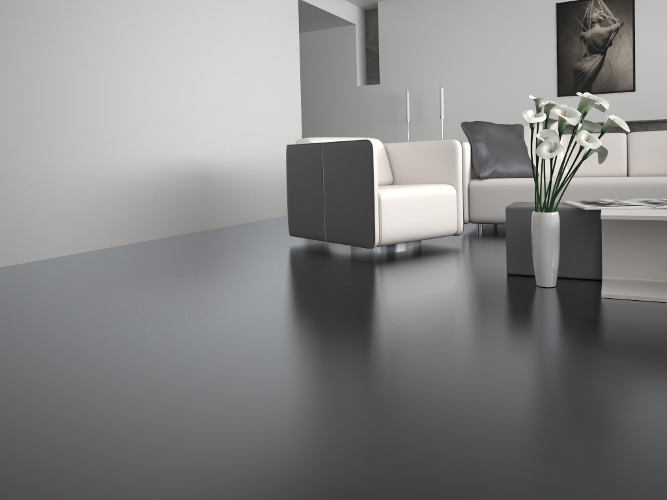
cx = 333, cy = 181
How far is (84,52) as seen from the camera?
370 cm

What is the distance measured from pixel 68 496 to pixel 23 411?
1.40ft

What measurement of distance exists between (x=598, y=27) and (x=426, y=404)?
574 centimetres

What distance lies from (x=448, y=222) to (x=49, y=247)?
243 cm

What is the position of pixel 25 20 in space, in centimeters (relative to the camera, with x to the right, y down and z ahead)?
(-180, -94, 335)

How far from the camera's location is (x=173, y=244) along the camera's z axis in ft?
12.9

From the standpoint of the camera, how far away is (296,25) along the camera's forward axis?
6007mm

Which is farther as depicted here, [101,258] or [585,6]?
[585,6]

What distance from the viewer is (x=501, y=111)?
21.2 ft

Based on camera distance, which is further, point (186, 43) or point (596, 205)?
point (186, 43)

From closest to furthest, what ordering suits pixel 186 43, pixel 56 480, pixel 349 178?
pixel 56 480 → pixel 349 178 → pixel 186 43

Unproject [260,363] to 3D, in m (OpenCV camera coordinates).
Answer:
(-0.20, 0.50, 1.56)

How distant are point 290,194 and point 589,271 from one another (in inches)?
76.5

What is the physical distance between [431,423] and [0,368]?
1.19 meters

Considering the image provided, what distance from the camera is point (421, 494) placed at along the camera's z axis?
0.93 metres

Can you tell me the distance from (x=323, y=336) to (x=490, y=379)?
562mm

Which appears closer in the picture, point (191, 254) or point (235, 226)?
point (191, 254)

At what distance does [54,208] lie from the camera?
350 cm

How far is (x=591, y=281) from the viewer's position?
246cm

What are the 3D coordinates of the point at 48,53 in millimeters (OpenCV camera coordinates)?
(-1727, -773, 3475)

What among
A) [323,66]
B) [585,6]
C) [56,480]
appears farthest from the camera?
[323,66]

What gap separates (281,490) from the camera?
37.7 inches

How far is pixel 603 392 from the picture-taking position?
1.32 m
